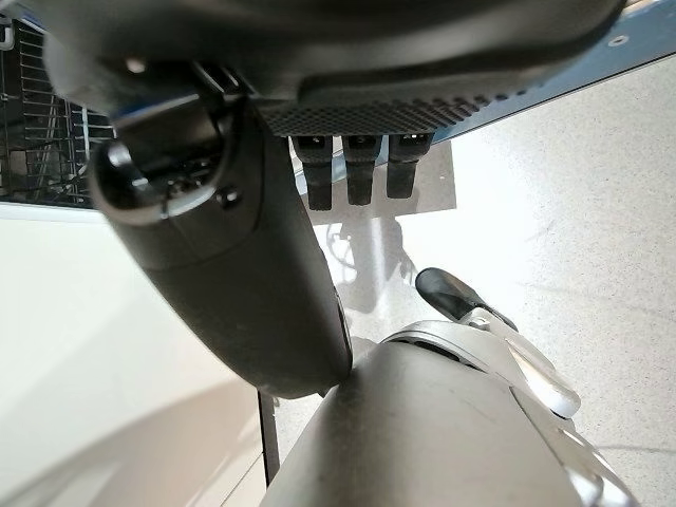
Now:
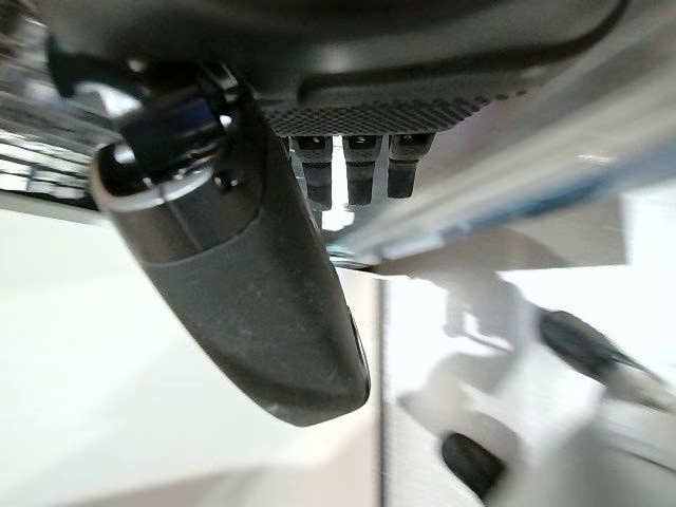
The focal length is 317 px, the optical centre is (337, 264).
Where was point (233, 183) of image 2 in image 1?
on the gripper
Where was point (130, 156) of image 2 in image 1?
on the gripper
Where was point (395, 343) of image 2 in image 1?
hidden
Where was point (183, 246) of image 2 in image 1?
on the gripper
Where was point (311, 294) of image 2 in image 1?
on the gripper
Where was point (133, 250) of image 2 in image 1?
on the gripper
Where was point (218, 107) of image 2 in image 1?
on the gripper
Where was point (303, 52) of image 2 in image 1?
on the gripper
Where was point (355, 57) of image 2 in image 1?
on the gripper
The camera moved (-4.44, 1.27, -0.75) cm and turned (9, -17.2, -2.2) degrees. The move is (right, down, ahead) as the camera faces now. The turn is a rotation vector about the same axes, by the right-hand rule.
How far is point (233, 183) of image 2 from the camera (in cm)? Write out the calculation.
Same point in image 1: it moves with the camera, so can't triangulate
Estimated depth ≈ 5.1 cm
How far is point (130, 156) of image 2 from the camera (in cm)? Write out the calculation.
Same point in image 1: it moves with the camera, so can't triangulate
Estimated depth ≈ 5.1 cm
